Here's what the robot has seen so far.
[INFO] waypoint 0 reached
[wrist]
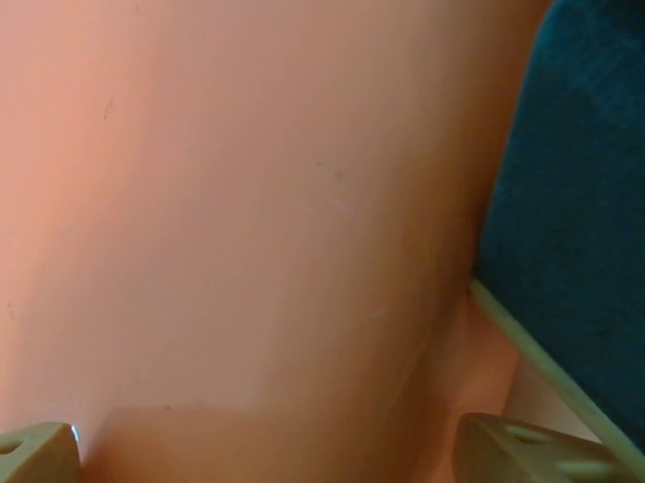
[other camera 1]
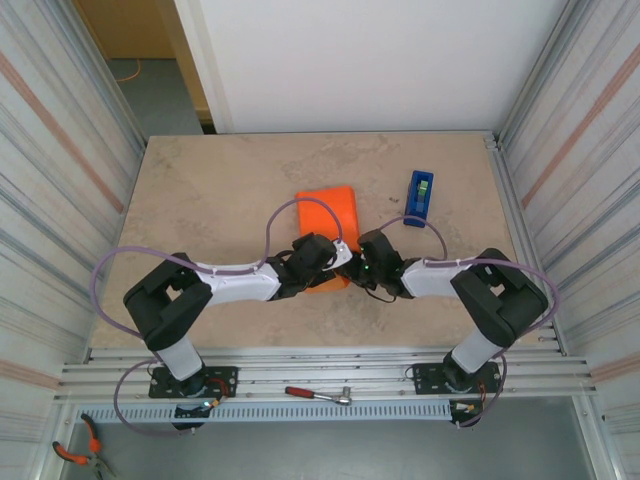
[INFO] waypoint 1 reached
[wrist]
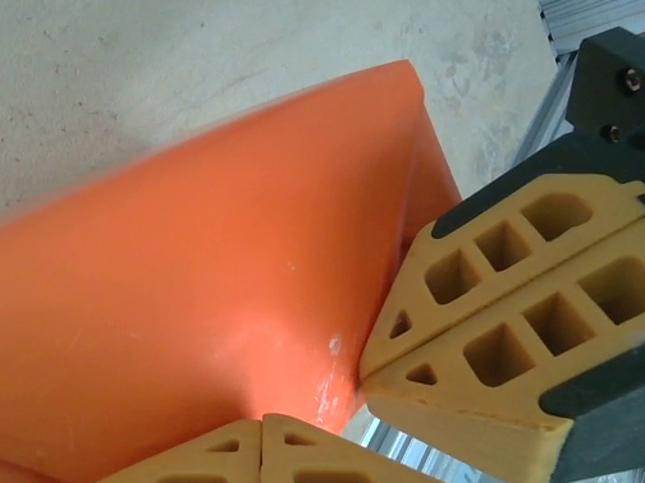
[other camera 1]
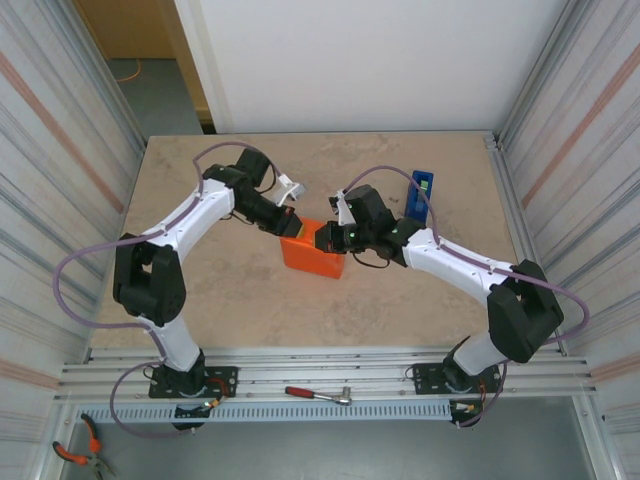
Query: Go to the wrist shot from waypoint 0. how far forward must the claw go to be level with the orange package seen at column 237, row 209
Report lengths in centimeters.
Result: 1.5 centimetres
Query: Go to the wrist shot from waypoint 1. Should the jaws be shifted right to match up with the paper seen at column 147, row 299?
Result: No
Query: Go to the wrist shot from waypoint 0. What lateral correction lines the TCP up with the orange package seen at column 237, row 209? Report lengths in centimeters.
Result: Left 0.4 centimetres
